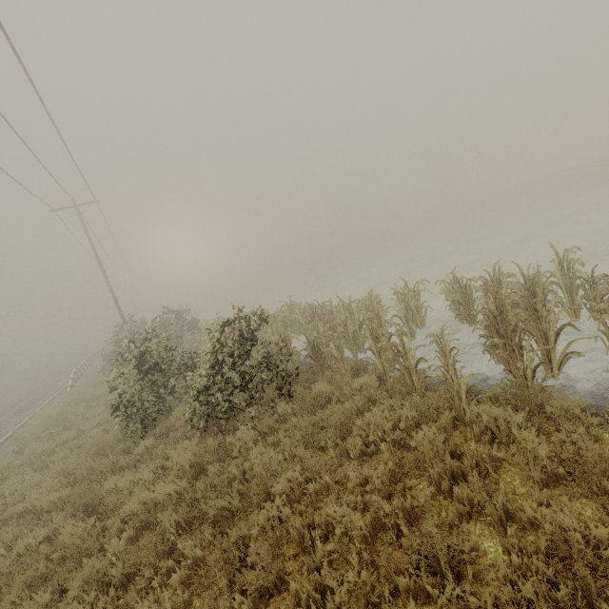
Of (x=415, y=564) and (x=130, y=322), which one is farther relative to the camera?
(x=130, y=322)

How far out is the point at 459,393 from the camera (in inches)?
196

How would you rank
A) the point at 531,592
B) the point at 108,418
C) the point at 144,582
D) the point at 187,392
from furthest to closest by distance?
the point at 108,418, the point at 187,392, the point at 144,582, the point at 531,592

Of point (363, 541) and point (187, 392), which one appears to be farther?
point (187, 392)

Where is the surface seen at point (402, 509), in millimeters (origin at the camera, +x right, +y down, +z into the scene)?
(1207, 2539, 3770)

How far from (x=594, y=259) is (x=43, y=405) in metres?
30.7

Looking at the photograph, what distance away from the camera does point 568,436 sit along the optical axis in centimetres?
396

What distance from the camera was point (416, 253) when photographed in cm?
3067

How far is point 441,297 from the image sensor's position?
44.0 feet

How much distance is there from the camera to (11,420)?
18859mm

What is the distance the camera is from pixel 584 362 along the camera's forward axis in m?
5.79

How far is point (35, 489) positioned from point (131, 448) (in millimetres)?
2085

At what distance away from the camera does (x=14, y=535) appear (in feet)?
20.5

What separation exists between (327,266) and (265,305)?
3410 cm

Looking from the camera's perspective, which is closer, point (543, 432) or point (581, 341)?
point (543, 432)

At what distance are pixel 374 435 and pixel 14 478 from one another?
10.6 metres

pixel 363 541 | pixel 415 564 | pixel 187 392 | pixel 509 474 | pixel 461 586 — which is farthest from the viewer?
pixel 187 392

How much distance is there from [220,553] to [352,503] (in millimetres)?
1848

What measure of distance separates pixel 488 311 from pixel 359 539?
459 centimetres

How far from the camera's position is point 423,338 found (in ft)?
31.9

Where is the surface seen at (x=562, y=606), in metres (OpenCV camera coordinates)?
(2.12, 2.48, 2.50)
